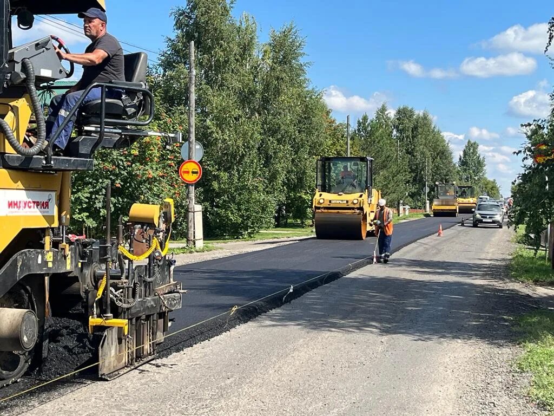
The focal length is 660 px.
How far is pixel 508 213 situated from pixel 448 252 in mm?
7533

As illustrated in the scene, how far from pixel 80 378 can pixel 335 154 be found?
41277 mm

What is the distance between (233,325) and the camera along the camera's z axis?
805 cm

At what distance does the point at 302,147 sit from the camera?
37.5 m

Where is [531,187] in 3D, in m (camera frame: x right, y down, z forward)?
(4.49, -0.36, 11.60)

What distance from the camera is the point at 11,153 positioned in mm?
4699

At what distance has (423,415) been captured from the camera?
493 centimetres

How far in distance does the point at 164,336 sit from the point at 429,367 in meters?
2.61

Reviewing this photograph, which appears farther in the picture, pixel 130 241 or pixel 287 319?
pixel 287 319

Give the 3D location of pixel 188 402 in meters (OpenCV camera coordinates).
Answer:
(-0.68, 1.50, 5.08)

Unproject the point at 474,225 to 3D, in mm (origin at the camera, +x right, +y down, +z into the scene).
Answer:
(11094, 959, 37031)

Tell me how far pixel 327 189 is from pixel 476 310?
13.9m

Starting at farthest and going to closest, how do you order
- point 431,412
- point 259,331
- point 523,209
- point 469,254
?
point 469,254
point 523,209
point 259,331
point 431,412

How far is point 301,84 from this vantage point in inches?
1513

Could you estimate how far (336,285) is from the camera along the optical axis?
38.7ft

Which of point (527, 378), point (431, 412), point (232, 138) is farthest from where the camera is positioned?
point (232, 138)

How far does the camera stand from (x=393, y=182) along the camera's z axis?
51.1m

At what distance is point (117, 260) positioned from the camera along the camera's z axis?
19.1 ft

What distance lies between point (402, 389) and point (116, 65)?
3.65 metres

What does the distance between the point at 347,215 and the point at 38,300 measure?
1713cm

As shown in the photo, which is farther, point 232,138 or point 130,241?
point 232,138

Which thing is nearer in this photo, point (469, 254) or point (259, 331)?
point (259, 331)

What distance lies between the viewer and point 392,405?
202 inches
